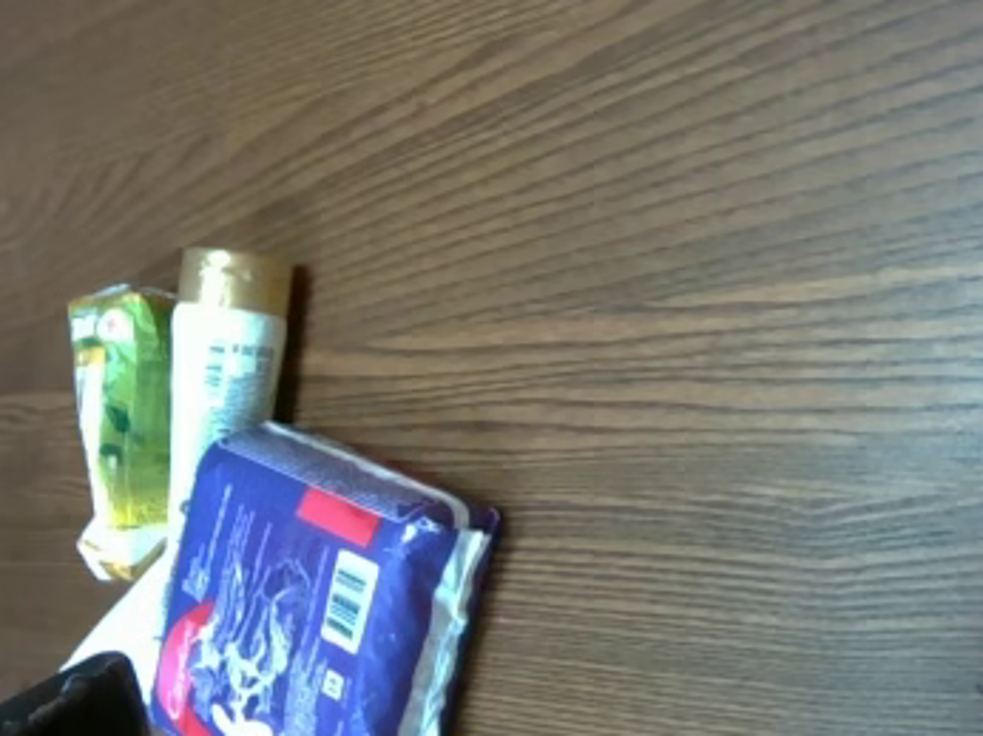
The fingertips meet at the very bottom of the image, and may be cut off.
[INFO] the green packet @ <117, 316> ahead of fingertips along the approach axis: 32.2 cm
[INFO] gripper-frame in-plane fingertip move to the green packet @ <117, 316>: Left 21.8 cm, down 8.3 cm
